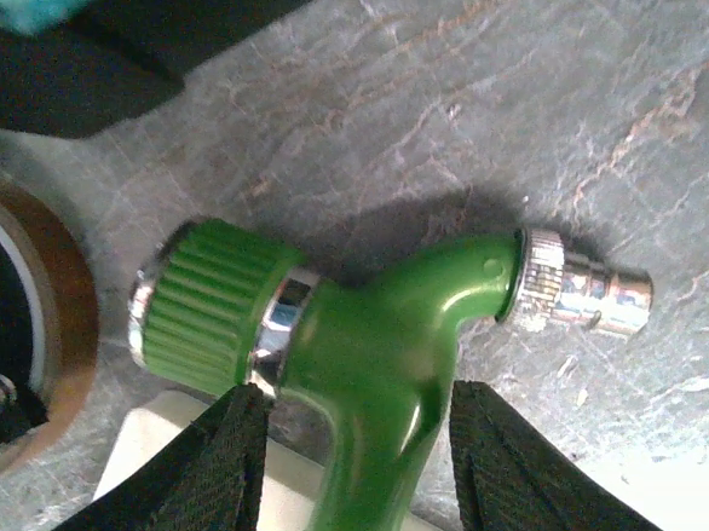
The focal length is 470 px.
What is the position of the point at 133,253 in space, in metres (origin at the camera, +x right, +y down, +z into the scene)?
(-0.064, -0.004, 0.137)

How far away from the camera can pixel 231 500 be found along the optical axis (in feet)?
0.235

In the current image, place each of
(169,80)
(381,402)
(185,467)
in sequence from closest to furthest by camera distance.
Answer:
(185,467)
(381,402)
(169,80)

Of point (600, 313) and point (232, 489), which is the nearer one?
point (232, 489)

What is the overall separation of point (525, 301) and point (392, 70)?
67 mm

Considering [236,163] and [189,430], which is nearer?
[189,430]

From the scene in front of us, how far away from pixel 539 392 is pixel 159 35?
123 millimetres

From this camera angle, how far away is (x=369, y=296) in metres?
0.102

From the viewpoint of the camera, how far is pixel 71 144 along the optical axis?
5.49 inches

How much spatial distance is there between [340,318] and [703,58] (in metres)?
0.102

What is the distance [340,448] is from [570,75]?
0.331 ft

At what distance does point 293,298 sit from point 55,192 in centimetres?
9.2

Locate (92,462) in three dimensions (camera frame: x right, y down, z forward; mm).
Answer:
(-79, 60, 142)

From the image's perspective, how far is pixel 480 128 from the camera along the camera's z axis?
0.117m

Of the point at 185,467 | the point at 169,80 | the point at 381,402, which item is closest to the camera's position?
the point at 185,467

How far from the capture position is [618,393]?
0.114 metres

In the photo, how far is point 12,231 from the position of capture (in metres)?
0.127

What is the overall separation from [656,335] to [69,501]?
0.173 m

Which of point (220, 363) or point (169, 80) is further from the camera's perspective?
point (169, 80)

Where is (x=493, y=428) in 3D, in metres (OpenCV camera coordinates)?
(0.021, 0.025, 0.072)

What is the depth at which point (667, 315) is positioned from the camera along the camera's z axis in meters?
0.111

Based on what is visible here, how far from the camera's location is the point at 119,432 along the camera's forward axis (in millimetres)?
140

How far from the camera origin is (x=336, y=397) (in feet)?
0.317
